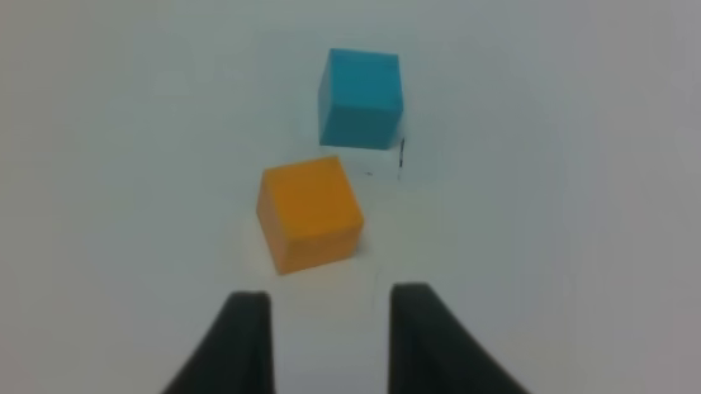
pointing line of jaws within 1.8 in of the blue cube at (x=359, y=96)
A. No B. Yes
A
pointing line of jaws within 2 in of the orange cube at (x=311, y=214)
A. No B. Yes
A
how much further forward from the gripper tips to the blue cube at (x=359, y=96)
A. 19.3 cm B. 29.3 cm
B
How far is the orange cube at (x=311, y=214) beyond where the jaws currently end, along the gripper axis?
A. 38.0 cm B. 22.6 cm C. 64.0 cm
B
